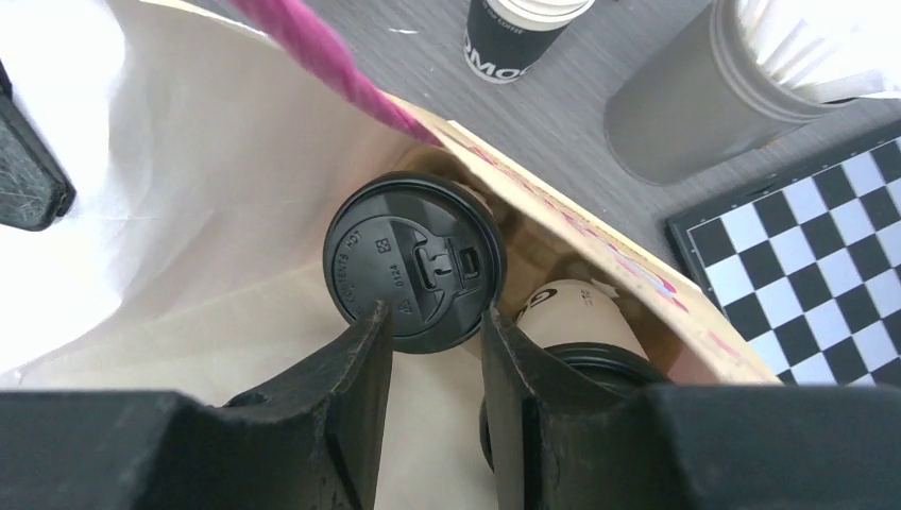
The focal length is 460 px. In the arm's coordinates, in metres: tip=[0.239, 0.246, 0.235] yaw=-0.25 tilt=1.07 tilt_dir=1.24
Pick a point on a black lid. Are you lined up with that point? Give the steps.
Black lid: at (414, 254)
Going straight down, the gripper lands at: (420, 323)
Offset right in the image ≈ -0.004 m
Offset up in the image ≈ 0.028 m
Image right, in the arm's axes = (cos(yaw), sin(yaw)) = (cos(-0.25), sin(-0.25)) = (0.969, -0.247)
Image up, in the arm's axes = (-sin(yaw), cos(yaw)) = (0.247, 0.969)
Move = offset right * image right + offset up * image up = -0.004 * (0.969, -0.247) + 0.028 * (0.247, 0.969) = (0.003, 0.028) m
Goal = tip + move = (0.239, 0.246) + (0.003, 0.028) = (0.242, 0.274) m
Length of the move = sqrt(0.003^2 + 0.028^2) = 0.028 m
Lined up (within 0.02 m)? 0.028 >= 0.02, so no
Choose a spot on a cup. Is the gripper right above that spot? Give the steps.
Cup: at (514, 27)
Going straight down, the gripper lands at: (420, 323)
Offset right in the image ≈ 0.070 m
Offset up in the image ≈ 0.207 m
Image right, in the arm's axes = (cos(yaw), sin(yaw)) = (cos(-0.25), sin(-0.25)) = (0.969, -0.247)
Image up, in the arm's axes = (-sin(yaw), cos(yaw)) = (0.247, 0.969)
Move = offset right * image right + offset up * image up = 0.070 * (0.969, -0.247) + 0.207 * (0.247, 0.969) = (0.119, 0.183) m
Goal = tip + move = (0.239, 0.246) + (0.119, 0.183) = (0.358, 0.429) m
Length of the move = sqrt(0.119^2 + 0.183^2) = 0.218 m
Lined up (within 0.02 m)? 0.218 >= 0.02, so no
